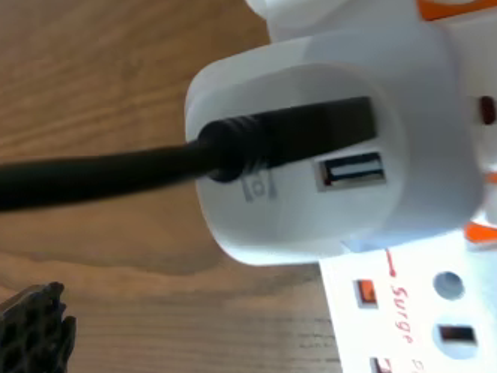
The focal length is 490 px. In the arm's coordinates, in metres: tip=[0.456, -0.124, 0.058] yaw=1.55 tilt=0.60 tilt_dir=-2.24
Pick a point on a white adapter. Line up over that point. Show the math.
White adapter: pixel (382, 195)
Going straight down, the gripper lands at: (361, 252)
Error right in the image: about 0.015 m
Error up in the image: about 0.024 m
Image right, in the arm's axes = (cos(yaw), sin(yaw)) = (cos(1.55), sin(1.55)) = (0.021, 1.000)
Image up, in the arm's axes = (-sin(yaw), cos(yaw)) = (-1.000, 0.021)
Move = error right * image right + error up * image up = 0.015 * (0.021, 1.000) + 0.024 * (-1.000, 0.021) = (-0.024, 0.016) m
New position = tip + move = (0.456, -0.124) + (-0.024, 0.016) = (0.432, -0.108) m
Distance to move = sqrt((-0.024)^2 + 0.016^2) = 0.029 m
Already lined up (within 0.02 m)? 0.029 >= 0.02, so no
